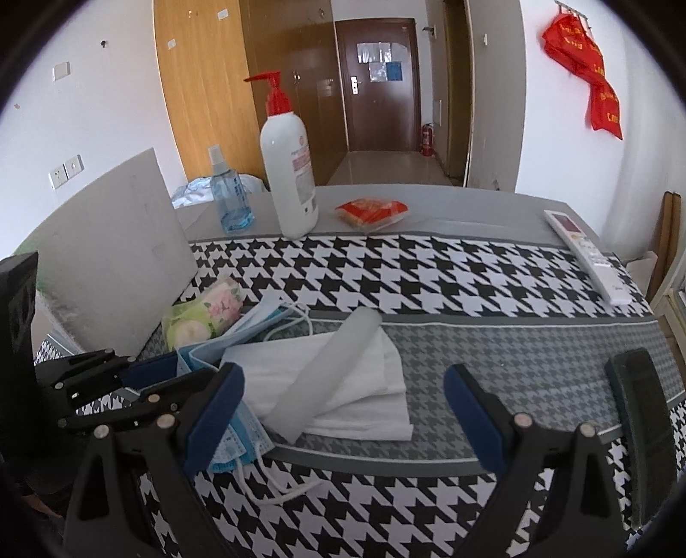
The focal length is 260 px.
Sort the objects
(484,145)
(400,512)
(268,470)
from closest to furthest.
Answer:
(400,512) → (268,470) → (484,145)

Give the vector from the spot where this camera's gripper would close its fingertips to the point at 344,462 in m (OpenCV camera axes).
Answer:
(-0.001, 0.062, -0.001)

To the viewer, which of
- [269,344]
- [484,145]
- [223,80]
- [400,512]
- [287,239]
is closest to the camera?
[400,512]

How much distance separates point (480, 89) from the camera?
1.12 metres

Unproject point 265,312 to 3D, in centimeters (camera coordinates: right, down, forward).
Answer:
(-6.1, 1.6, 19.9)

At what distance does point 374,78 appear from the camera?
2564 millimetres

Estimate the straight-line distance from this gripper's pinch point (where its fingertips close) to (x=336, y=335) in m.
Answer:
0.05

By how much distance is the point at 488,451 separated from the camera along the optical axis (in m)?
0.06

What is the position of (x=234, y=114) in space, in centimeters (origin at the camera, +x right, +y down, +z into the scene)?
(-56.3, -91.6, 104.2)

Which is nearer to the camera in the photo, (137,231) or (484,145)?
(137,231)

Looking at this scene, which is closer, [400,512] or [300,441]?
[400,512]

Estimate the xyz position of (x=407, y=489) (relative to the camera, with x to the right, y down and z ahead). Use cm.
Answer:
(3.5, 10.9, 11.2)

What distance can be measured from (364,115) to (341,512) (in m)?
3.80

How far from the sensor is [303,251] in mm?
285

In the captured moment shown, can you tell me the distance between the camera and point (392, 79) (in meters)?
2.54

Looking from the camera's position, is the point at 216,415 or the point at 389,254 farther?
the point at 389,254

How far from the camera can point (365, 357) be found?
17.0 cm

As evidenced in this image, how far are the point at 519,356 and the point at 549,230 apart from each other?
240 mm

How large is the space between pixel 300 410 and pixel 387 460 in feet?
0.20

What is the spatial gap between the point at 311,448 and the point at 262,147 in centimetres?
27.0

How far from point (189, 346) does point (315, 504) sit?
12.9cm

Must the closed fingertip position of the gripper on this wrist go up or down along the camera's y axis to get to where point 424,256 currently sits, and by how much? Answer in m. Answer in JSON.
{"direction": "up", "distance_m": 0.072}

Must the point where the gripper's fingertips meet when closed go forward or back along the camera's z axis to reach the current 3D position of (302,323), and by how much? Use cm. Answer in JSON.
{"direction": "forward", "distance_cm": 8.1}

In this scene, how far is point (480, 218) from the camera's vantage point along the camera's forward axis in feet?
1.01

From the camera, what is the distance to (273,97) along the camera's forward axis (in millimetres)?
211

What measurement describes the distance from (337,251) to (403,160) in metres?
3.14

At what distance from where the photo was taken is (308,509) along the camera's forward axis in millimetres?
108
